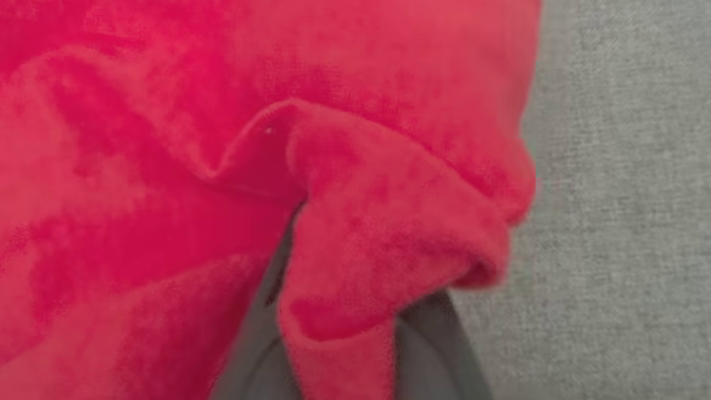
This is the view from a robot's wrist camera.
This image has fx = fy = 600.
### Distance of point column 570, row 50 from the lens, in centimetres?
14.8 cm.

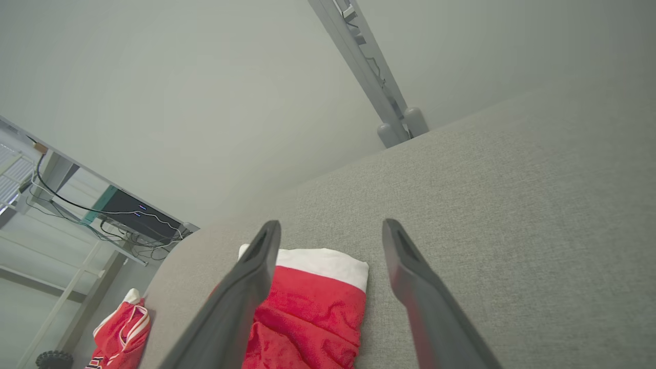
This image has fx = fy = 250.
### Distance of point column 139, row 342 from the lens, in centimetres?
41.9 cm.

